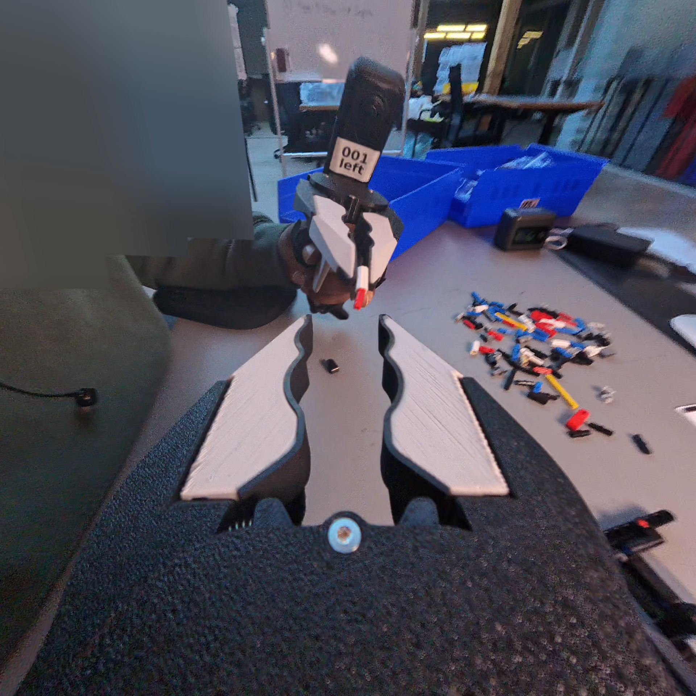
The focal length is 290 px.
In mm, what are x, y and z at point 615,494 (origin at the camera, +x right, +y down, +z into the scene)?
(192, 105, 210)

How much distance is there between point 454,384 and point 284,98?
328.2cm

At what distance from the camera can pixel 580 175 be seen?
22.70 inches

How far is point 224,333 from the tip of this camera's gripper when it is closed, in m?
0.240

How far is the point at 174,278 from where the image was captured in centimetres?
36.9

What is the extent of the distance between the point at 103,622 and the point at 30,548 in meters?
0.187

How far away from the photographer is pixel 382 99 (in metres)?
0.220

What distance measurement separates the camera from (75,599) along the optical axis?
47mm

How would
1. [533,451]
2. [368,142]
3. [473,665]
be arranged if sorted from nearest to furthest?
[473,665], [533,451], [368,142]

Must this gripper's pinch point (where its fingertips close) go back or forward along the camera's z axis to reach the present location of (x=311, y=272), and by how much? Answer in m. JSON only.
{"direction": "forward", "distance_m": 0.132}

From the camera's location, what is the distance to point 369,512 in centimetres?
20.0

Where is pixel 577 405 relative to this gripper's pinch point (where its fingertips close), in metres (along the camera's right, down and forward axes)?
(0.206, 0.066, 0.110)

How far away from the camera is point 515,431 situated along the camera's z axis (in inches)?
3.01

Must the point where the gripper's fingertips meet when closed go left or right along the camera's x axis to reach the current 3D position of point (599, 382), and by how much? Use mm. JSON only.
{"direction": "right", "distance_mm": 248}

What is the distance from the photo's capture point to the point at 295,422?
0.079m

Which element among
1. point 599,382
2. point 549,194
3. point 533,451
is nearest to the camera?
point 533,451

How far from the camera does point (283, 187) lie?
1.580ft

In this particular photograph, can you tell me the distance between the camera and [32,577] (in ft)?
0.517

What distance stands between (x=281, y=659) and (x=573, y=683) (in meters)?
0.038

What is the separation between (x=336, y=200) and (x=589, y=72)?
6698 millimetres

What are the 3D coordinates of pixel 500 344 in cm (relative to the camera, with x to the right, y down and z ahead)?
(17.1, -0.4, 32.9)

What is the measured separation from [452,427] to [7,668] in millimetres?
250

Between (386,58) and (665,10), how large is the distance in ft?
13.709

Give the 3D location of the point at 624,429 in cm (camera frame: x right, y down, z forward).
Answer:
(23.5, 6.9, 24.9)

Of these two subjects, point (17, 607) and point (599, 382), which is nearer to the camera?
point (17, 607)

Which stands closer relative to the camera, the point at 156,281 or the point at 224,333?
the point at 224,333

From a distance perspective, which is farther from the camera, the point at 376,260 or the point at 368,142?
the point at 368,142
